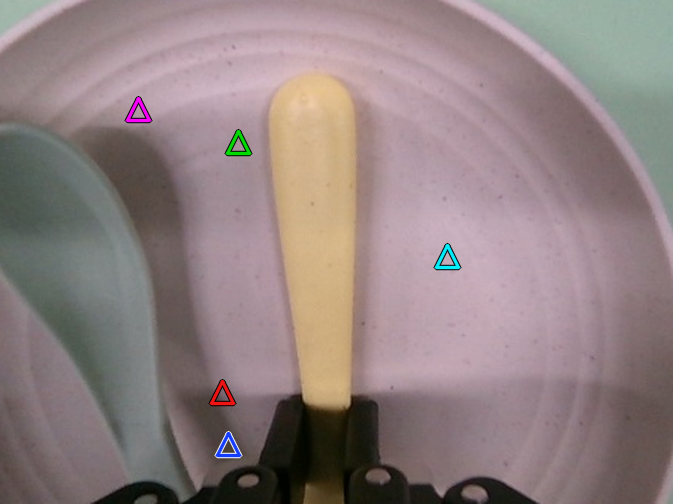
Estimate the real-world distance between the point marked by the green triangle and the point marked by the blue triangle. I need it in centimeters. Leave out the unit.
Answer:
8.4
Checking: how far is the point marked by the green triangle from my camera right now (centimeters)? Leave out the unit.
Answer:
14.8
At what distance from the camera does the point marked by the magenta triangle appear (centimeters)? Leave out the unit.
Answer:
14.6
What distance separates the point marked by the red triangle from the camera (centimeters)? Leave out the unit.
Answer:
16.4
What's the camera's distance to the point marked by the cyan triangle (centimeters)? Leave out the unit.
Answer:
15.2
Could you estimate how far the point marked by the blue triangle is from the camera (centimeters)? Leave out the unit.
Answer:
16.7
